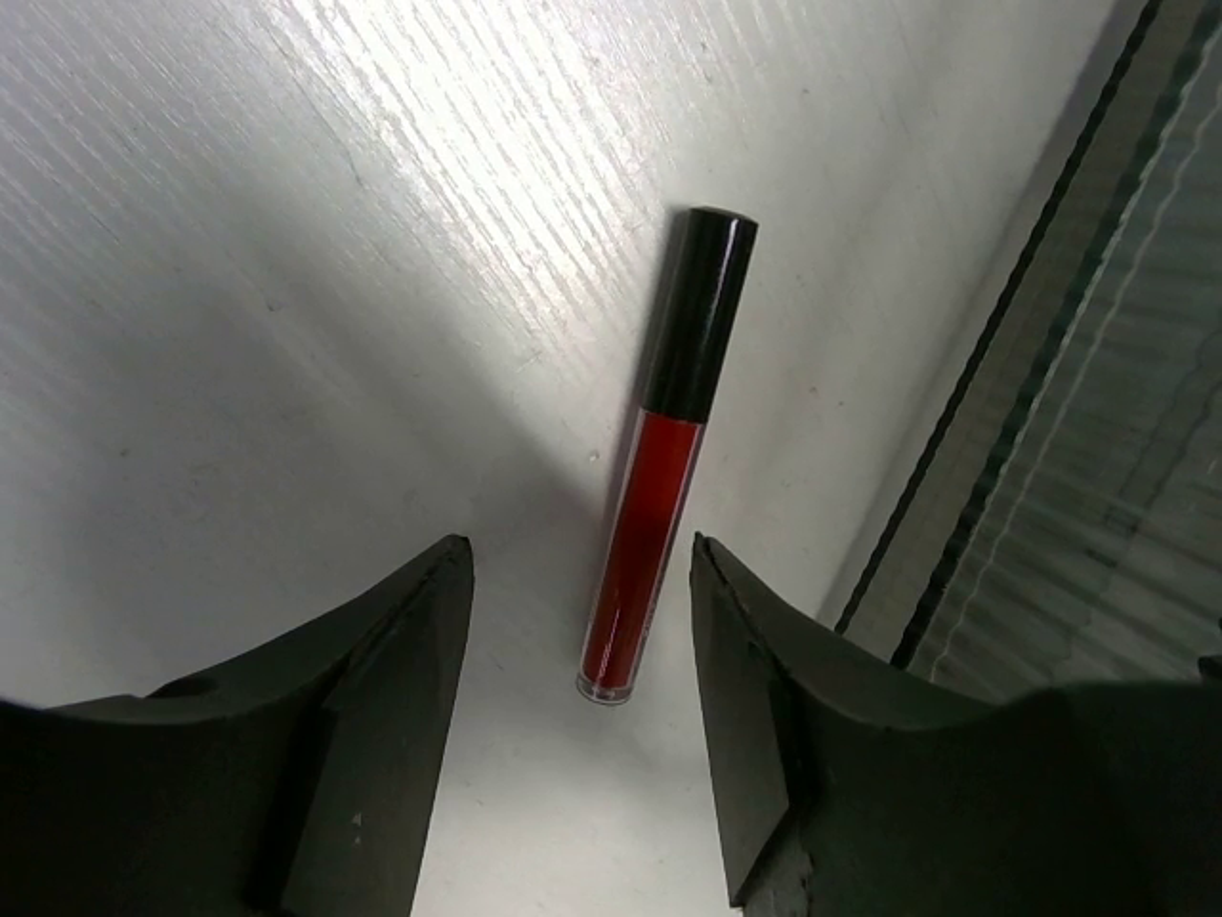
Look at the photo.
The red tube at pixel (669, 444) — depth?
about 144 millimetres
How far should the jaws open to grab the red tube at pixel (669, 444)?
about 12 millimetres
